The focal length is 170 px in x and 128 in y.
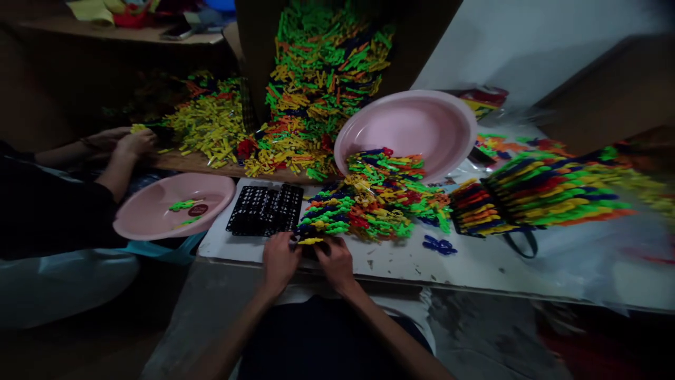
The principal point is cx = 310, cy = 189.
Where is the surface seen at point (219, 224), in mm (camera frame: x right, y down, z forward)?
(-250, 130, 459)

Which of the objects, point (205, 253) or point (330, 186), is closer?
point (205, 253)

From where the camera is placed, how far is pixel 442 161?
0.49m

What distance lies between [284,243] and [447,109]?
1.871 ft

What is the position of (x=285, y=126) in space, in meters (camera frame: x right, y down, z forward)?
(-0.098, -0.331, 0.668)

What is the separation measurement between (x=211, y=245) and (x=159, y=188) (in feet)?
1.24

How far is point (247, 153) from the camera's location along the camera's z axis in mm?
601

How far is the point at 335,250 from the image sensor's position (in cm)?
35.2

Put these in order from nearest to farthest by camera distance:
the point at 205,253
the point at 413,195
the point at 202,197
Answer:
the point at 205,253 < the point at 413,195 < the point at 202,197

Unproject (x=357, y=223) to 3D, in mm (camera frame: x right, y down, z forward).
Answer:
(129, 124, 443)

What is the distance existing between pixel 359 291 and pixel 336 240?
0.418 ft

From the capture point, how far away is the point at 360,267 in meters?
0.40

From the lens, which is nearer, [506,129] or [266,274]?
[266,274]

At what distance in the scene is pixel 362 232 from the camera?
1.471ft

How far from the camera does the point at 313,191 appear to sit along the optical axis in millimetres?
541

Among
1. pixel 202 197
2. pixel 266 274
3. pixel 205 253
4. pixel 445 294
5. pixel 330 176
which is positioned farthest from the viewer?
pixel 445 294

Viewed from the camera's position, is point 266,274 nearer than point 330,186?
Yes

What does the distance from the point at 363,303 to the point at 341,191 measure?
0.33 metres

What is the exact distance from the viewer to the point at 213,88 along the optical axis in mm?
766

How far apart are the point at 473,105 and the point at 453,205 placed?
30.30 inches

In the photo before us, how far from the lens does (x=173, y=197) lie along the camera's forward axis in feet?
2.14

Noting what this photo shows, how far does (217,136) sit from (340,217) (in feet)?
1.90

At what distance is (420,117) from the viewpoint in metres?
0.48
